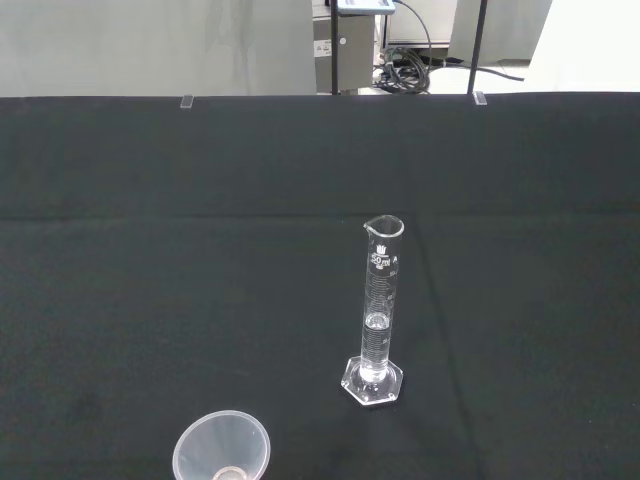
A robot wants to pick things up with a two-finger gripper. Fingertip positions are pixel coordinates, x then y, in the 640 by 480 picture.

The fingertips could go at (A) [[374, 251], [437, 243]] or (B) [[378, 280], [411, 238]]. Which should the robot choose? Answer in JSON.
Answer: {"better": "B", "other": "finger_hits_object"}

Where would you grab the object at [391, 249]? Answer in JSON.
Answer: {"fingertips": [[349, 259], [414, 251]]}

